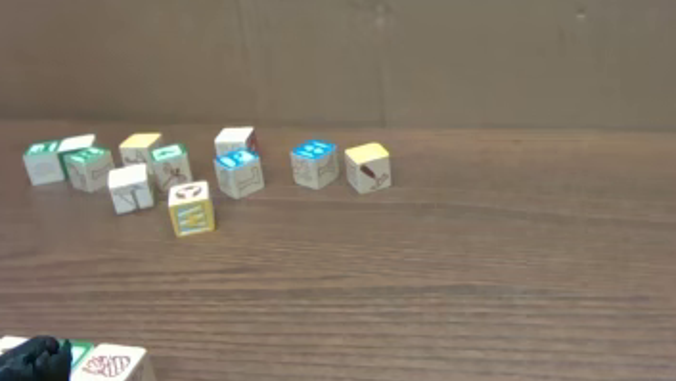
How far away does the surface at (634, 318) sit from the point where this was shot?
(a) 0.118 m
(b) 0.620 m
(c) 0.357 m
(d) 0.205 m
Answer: c
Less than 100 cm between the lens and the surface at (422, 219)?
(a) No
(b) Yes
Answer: b
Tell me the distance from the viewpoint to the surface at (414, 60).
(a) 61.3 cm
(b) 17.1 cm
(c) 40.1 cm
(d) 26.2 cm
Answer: a
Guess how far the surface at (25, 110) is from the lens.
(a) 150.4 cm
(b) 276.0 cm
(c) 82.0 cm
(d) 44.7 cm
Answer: c
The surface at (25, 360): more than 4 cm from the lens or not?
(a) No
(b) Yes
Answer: b
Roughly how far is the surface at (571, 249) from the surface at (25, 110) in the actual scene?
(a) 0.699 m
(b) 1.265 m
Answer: a
